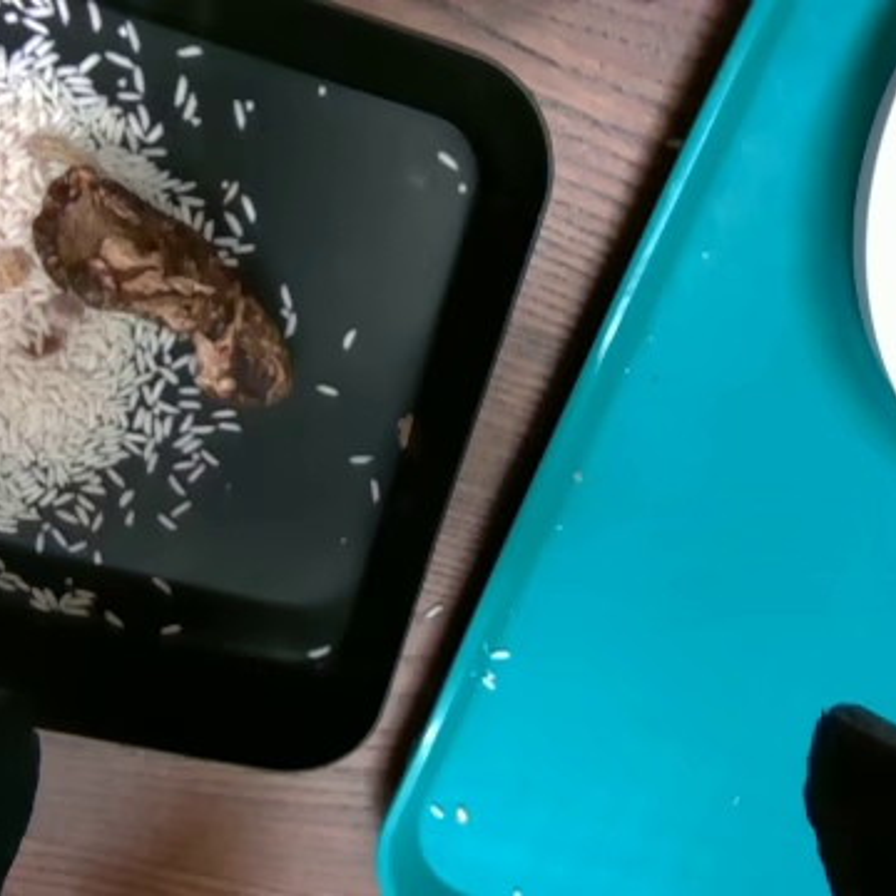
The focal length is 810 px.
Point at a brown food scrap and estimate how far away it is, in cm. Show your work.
Pixel: (120, 252)
Edges: (46, 199), (292, 378)
Size in pixels = √((292 - 46)² + (378 - 199)²) = 304 px
Actual size ≈ 7.0 cm
Depth = focal length · actual size / size in pixels = 810 · 7.0 / 304 = 18.7 cm
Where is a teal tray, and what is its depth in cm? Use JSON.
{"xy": [762, 571], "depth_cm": 25.8}
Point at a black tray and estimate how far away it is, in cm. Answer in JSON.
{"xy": [292, 561], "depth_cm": 24.2}
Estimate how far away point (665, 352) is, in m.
0.233
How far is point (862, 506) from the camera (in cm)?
25.4
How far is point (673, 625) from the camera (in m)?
0.261
